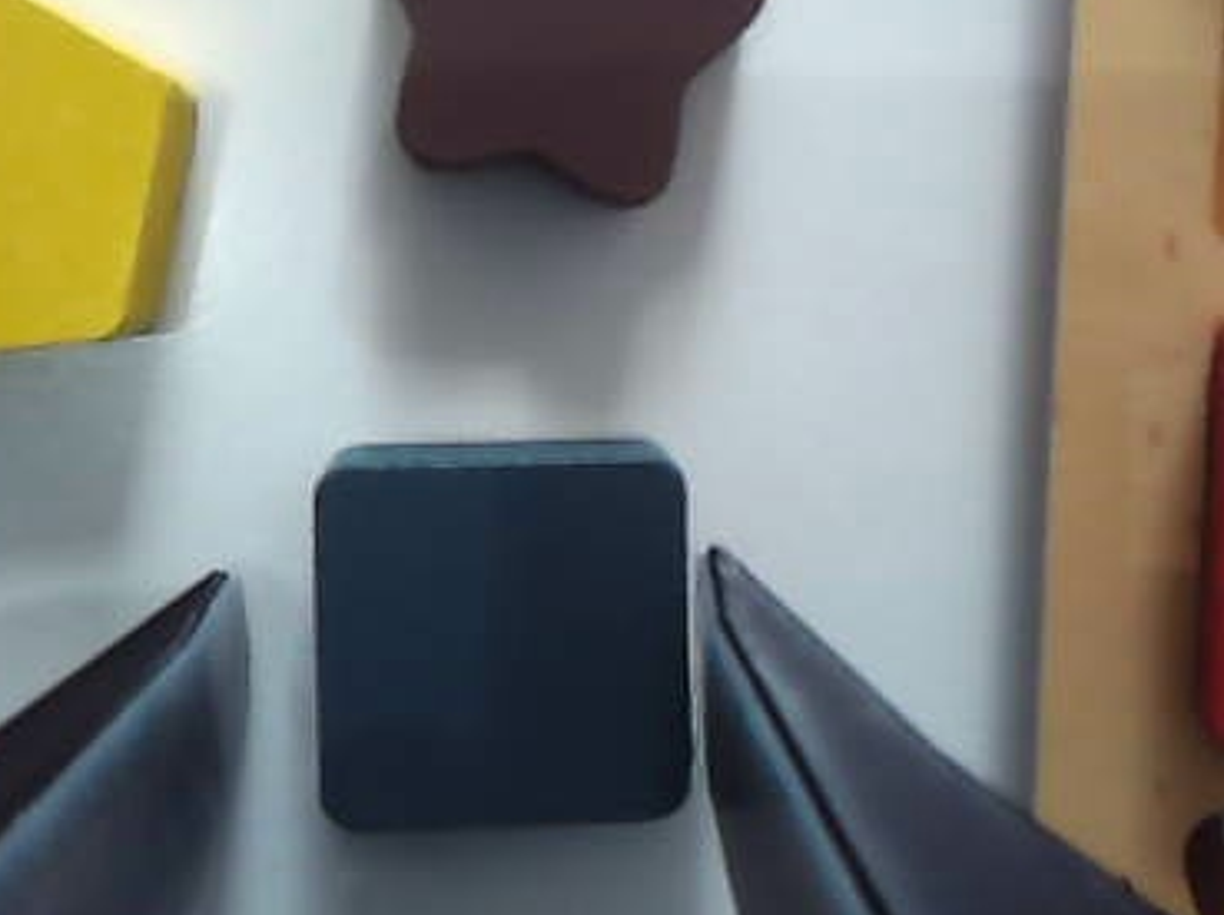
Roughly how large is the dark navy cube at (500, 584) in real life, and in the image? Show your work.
Actual size: about 3.3 cm
Opposite edges: (498, 446), (505, 824)
Size in the image = sqrt((505 - 498)^2 + (824 - 446)^2) = 378 px
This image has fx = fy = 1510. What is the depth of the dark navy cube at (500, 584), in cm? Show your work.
Depth = focal length * actual size / size in the image = 1510 * 3.3 / 378 = 13.2 cm
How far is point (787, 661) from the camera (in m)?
0.112
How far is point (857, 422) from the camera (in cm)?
13.8
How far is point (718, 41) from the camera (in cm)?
12.8
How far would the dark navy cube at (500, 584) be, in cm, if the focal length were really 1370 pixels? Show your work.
Depth = focal length * actual size / size in the image = 1370 * 3.3 / 378 = 12.0 cm
